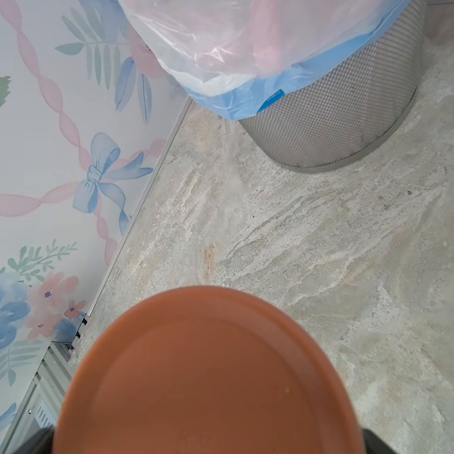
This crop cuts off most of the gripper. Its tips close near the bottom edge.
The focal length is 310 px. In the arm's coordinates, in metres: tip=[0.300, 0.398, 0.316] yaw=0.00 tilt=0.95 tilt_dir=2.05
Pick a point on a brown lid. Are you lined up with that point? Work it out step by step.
Brown lid: at (207, 439)
Going straight down, the gripper lands at: (356, 404)
Gap right in the picture ≈ 0.011 m (as if seen from straight overhead; perspective puts the point's pixel left of the landing spot)
Gap up in the picture ≈ 0.005 m (as if seen from straight overhead; perspective puts the point's pixel below the landing spot)
Picture right, in the arm's axes = (cos(yaw), sin(yaw)) = (cos(0.00), sin(0.00)) = (1.000, 0.000)
Picture up, in the arm's axes = (-sin(yaw), cos(yaw)) = (0.000, 1.000)
Move = gap right × picture right + gap up × picture up = 0.011 × (1.000, 0.000) + 0.005 × (0.000, 1.000) = (0.011, 0.005) m
Goal = tip + move = (0.300, 0.398) + (0.011, 0.005) = (0.311, 0.403) m
Length of the move = √(0.011² + 0.005²) = 0.012 m
Lined up (within 0.02 m)? 0.012 < 0.02, so yes
